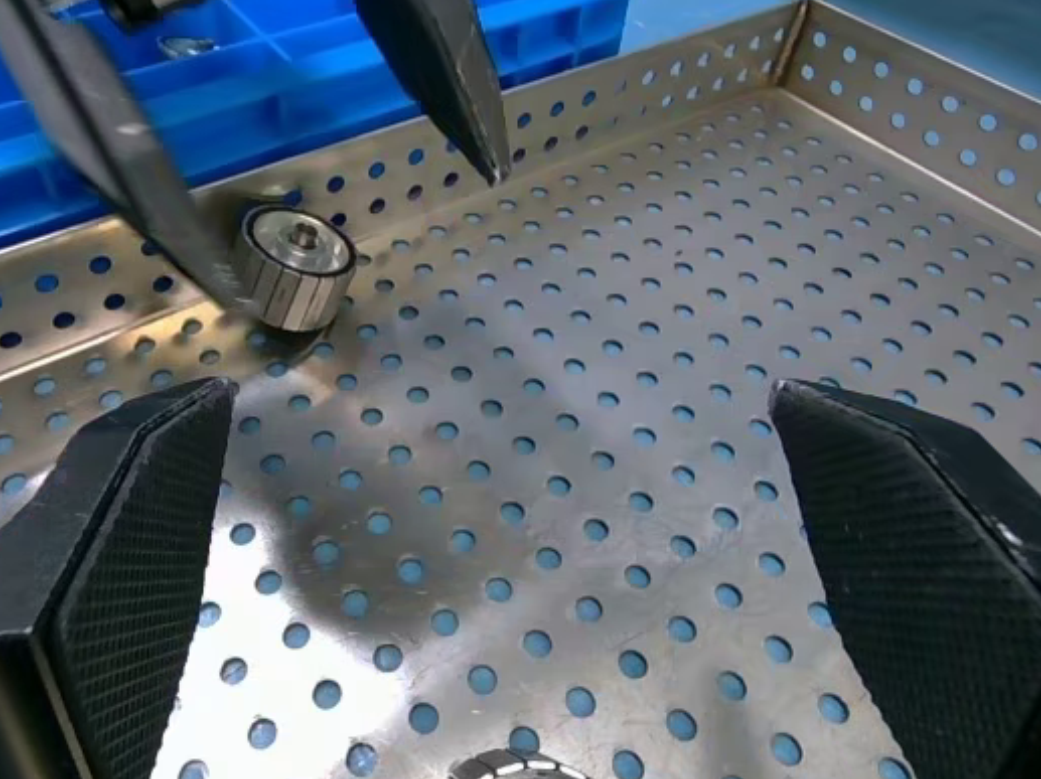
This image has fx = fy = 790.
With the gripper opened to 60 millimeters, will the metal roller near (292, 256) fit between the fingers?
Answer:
yes
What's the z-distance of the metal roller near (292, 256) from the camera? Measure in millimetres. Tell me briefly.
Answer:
225 millimeters or so.
